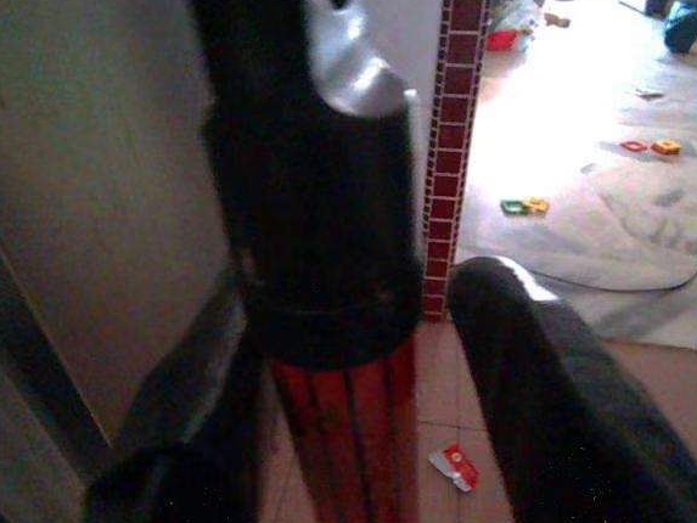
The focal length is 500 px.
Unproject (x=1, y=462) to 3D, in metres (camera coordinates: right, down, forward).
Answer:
(-0.347, 0.201, 0.496)

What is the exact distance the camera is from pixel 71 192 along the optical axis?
39.0 centimetres

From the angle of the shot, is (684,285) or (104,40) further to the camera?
(684,285)

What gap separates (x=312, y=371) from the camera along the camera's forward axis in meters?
0.066

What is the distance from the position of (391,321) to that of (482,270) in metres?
0.032

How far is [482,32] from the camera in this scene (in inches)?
29.92

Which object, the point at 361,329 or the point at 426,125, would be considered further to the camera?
the point at 426,125

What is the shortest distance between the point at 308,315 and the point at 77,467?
524 millimetres

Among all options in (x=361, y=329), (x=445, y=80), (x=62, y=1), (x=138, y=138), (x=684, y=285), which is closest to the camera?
(x=361, y=329)

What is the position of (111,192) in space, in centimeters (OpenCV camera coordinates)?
(-21.2, -6.2, 44.0)

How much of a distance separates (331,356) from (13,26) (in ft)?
1.253

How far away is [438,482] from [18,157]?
2.430 ft

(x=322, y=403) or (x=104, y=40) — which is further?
(x=104, y=40)

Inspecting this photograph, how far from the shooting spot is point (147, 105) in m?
0.483

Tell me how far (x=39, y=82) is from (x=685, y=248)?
144.3 cm

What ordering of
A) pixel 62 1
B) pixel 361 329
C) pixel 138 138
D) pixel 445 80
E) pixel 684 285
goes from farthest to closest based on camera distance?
pixel 684 285
pixel 445 80
pixel 138 138
pixel 62 1
pixel 361 329

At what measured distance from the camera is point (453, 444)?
0.864 m

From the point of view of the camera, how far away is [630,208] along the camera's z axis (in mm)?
1446

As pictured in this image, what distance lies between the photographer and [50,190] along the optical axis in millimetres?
369

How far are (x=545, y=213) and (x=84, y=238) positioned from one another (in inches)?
50.70

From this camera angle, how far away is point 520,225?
1382 millimetres

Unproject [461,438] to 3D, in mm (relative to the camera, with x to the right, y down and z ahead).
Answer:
(196, 308, 874)

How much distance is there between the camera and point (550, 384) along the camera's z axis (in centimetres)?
6.6
